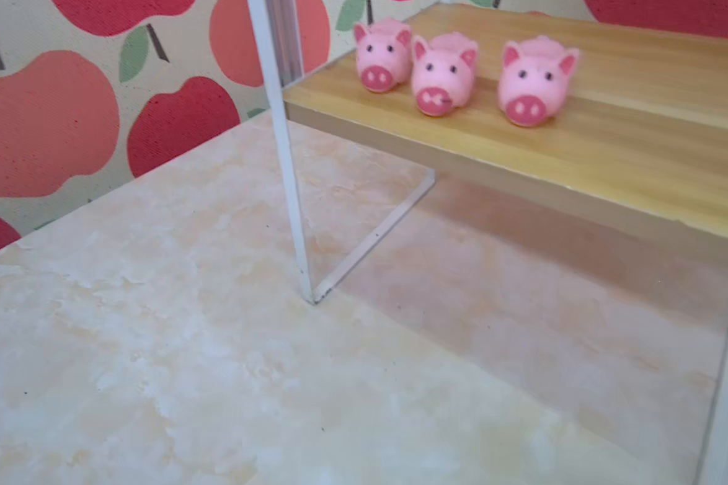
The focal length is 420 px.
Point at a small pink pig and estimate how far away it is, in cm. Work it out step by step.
Location: (537, 63)
Endpoints: (516, 124), (547, 37)
Span in the image = sqrt((547 - 516)^2 + (124 - 37)^2) = 92 px
Actual span: about 4.4 cm
Depth = focal length * actual span / span in the image = 420 * 4.4 / 92 = 20.1 cm
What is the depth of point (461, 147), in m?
0.195
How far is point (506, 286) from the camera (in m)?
0.355
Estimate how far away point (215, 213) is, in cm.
45.3
